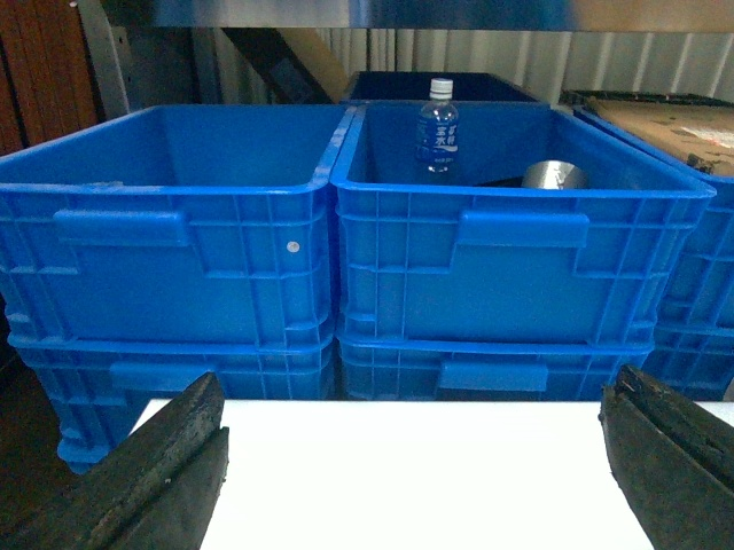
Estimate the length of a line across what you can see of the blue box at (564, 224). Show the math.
Real span ≈ 29.5 cm
Endpoints: (340, 219), (694, 227)
Span in the image = √((694 − 340)² + (227 − 219)²) = 354 px
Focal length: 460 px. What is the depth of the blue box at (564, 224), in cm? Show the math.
Distance = focal length × real span ÷ span in the image = 460 × 29.5 ÷ 354 = 38.3 cm
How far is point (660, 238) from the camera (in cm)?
38.6
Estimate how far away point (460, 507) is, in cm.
35.7
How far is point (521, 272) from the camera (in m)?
0.41
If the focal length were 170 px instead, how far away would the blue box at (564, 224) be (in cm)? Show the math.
Distance = focal length × real span ÷ span in the image = 170 × 29.5 ÷ 354 = 14.2 cm
